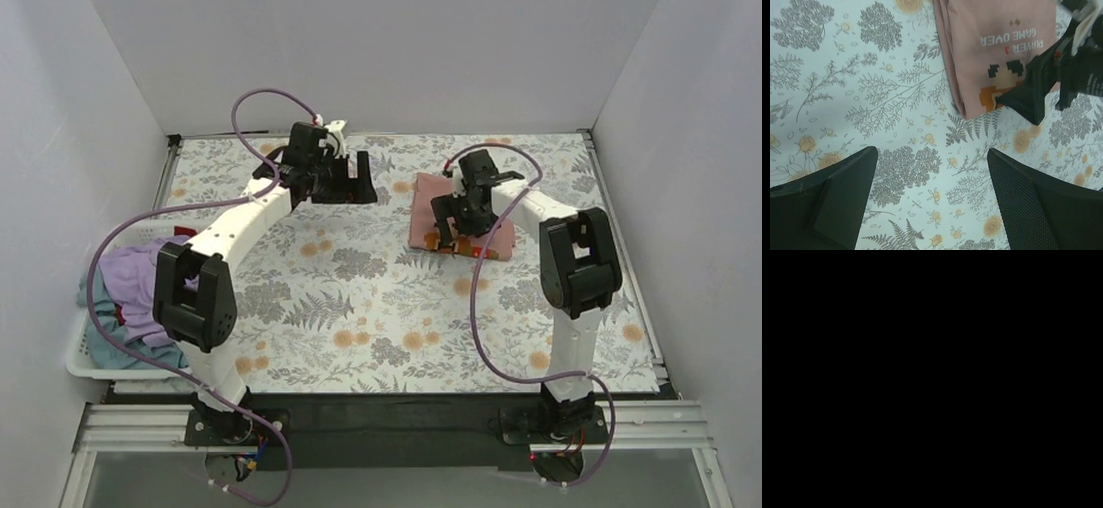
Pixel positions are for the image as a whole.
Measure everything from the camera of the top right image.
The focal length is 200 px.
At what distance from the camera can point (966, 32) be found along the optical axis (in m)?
0.301

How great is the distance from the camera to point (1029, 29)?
34.5 cm

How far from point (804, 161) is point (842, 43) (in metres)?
0.157

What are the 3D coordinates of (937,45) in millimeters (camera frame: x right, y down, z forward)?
(8, -123, 308)

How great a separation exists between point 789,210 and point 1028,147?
41.6 centimetres

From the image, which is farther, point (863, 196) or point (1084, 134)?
point (1084, 134)

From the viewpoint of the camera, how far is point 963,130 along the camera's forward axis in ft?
1.114

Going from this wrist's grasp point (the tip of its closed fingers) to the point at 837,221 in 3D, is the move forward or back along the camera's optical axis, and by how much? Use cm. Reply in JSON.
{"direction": "back", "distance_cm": 5.8}

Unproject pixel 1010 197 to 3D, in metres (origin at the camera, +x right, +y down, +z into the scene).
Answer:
(0.040, 0.037, 0.104)

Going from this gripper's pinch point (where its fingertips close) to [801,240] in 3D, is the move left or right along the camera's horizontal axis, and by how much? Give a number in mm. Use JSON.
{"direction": "left", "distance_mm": 44}

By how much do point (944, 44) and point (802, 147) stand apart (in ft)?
0.796

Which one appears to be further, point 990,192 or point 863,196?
point 990,192

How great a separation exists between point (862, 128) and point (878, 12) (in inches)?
6.20

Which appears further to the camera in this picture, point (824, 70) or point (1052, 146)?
point (1052, 146)

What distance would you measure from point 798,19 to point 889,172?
0.224 meters

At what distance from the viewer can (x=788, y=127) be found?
243 millimetres

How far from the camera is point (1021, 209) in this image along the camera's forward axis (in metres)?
0.092

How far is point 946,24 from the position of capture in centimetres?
30.4

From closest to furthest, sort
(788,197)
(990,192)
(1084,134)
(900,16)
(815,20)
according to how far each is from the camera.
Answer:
1. (788,197)
2. (815,20)
3. (900,16)
4. (990,192)
5. (1084,134)

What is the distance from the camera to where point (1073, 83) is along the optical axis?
9.68 inches

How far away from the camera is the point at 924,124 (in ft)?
1.023

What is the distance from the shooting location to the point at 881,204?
0.297 meters

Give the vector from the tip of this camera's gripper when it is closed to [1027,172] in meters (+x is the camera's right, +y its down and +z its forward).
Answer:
(0.047, 0.004, -0.053)

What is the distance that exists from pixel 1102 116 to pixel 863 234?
581mm

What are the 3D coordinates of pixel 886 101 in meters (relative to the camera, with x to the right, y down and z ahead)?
(-0.064, -0.035, 0.287)

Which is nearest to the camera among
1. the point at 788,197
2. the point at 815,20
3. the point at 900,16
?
the point at 788,197

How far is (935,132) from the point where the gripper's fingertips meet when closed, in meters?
0.172
